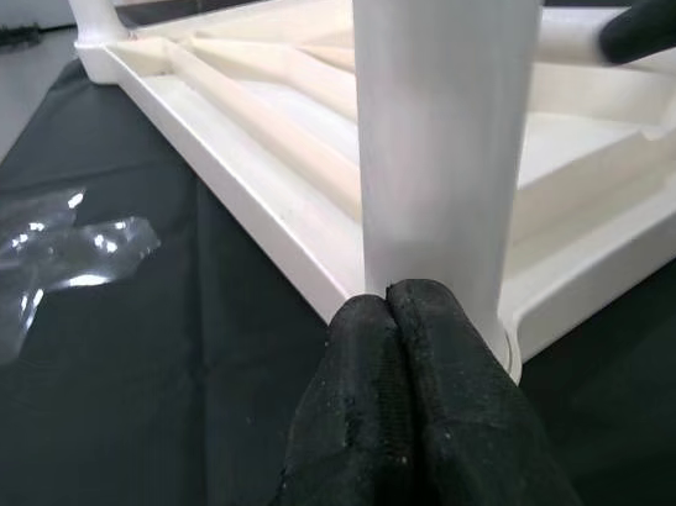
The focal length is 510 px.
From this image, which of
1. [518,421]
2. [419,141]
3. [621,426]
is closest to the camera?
[518,421]

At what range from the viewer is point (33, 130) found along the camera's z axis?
454 millimetres

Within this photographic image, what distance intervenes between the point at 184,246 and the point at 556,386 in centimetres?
20.1

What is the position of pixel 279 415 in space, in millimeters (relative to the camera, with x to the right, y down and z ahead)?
(-22, 62, 191)

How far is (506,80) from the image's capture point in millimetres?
87

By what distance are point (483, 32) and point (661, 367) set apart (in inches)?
6.29

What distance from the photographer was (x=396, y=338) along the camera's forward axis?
74 mm

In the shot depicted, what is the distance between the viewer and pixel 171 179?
13.58 inches

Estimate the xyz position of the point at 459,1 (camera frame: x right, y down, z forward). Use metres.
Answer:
(0.019, -0.039, 0.078)

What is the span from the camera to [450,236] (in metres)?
0.102

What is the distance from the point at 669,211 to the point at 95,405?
0.239 m

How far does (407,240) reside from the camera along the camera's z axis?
0.105 metres

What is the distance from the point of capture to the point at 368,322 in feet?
0.251

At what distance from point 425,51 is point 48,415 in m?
0.201

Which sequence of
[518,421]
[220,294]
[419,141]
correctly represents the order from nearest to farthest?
[518,421]
[419,141]
[220,294]

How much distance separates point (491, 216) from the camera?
0.335 feet

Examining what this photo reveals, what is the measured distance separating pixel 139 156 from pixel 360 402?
1.211ft

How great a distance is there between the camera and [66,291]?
263 mm

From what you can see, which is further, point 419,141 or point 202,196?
point 202,196

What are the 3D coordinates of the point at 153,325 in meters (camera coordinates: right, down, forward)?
(-0.086, 0.034, 0.237)

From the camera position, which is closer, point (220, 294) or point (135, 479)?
point (135, 479)

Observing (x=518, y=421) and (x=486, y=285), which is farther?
(x=486, y=285)

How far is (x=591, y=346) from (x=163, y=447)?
0.542 ft
